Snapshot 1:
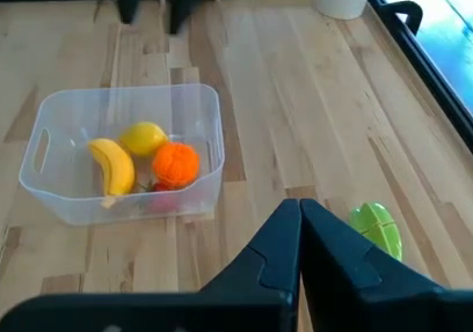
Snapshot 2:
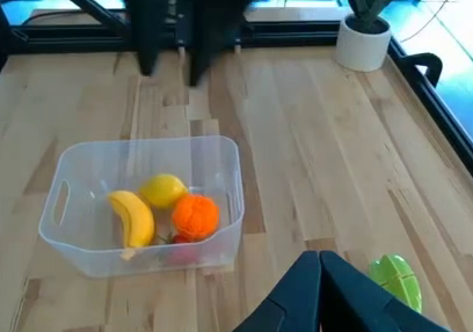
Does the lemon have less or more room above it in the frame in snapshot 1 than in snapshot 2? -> Less
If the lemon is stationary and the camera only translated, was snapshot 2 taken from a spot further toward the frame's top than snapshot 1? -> Yes
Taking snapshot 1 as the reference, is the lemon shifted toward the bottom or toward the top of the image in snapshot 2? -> Toward the bottom
